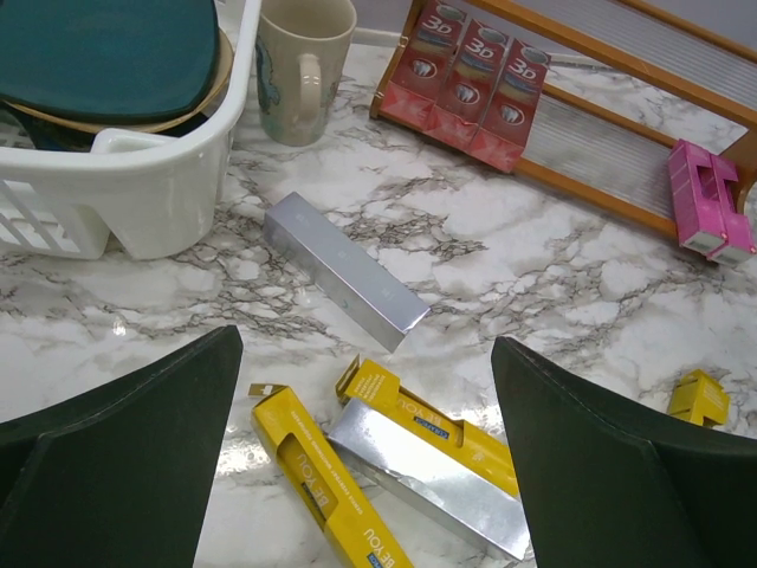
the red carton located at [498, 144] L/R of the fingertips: Right.
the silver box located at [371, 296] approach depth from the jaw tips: 17 cm.
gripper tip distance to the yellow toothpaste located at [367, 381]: 23 cm.
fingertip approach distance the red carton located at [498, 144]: 37 cm.
